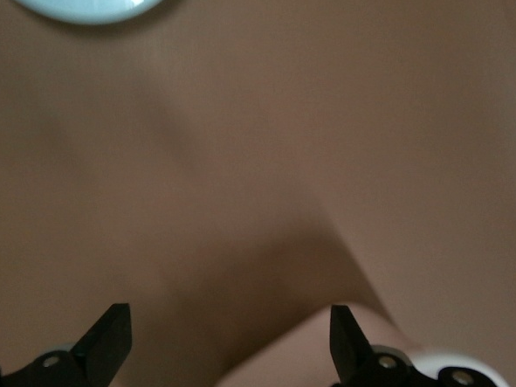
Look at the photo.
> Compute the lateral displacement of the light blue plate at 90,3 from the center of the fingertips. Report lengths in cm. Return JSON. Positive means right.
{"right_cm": -12.0}
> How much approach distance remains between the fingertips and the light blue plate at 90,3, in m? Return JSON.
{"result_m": 0.124}
